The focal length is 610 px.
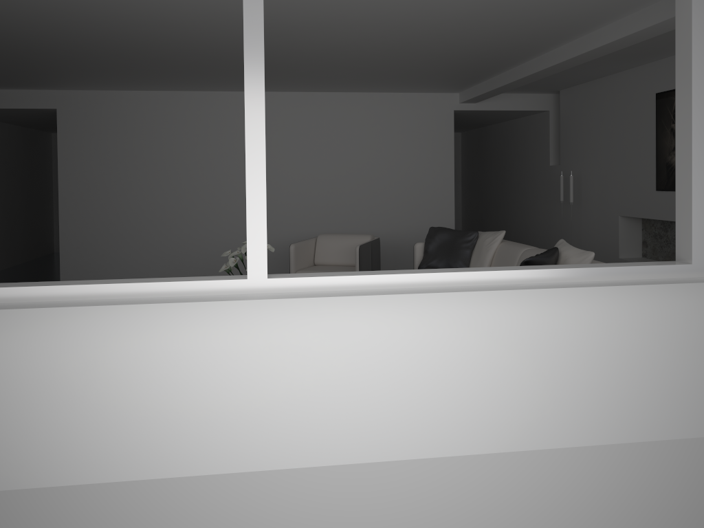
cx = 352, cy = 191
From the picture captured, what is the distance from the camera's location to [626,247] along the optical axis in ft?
22.7

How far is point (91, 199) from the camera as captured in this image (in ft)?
25.5

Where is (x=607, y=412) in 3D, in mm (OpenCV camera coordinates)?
(1261, 1090, 2989)

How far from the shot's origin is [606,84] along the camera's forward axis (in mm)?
7121

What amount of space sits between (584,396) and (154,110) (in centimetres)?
646

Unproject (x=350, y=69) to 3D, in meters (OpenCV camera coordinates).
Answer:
(-0.01, -1.31, 6.50)

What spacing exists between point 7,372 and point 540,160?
7.70 meters

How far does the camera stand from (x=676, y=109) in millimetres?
2775

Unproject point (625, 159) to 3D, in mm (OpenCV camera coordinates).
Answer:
(3058, -353, 6774)

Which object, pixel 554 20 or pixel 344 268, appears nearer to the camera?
pixel 554 20

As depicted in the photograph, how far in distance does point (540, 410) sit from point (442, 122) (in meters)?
5.80

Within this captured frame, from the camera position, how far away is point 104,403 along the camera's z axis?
2.66 meters

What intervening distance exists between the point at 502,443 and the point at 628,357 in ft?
2.50

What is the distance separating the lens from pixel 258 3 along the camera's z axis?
95.0 inches

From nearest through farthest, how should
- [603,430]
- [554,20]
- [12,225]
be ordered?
[603,430], [554,20], [12,225]

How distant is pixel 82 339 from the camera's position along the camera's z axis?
8.68 ft

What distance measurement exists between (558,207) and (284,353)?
644 cm

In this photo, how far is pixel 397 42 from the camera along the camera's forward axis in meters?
5.22

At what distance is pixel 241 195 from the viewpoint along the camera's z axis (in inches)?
316

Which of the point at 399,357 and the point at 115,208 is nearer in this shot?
the point at 399,357

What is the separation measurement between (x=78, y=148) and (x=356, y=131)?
3600 millimetres

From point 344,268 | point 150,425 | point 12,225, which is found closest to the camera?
point 150,425

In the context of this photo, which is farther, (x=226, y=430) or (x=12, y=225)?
(x=12, y=225)
